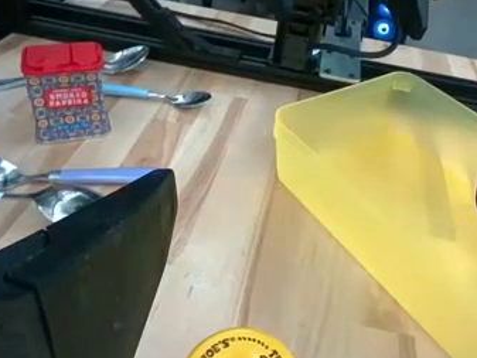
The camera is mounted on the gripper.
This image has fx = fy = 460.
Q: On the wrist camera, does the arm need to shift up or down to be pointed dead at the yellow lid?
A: Down.
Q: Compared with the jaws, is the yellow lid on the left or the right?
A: Left.
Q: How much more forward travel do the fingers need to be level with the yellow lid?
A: 1.8 inches.
